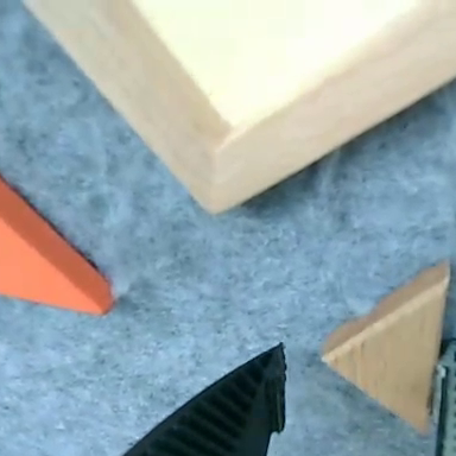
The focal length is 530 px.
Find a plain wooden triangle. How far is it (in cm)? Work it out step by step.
Pixel: (385, 350)
Edge pixels: (334, 332), (439, 347)
Size in pixels = √((439 - 334)² + (347 - 332)²) = 106 px
Actual size ≈ 2.3 cm
Distance from the camera = focal length · actual size / size in pixels = 530 · 2.3 / 106 = 11.5 cm
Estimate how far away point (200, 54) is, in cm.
8.4
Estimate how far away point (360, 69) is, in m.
0.076
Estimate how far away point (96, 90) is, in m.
0.093
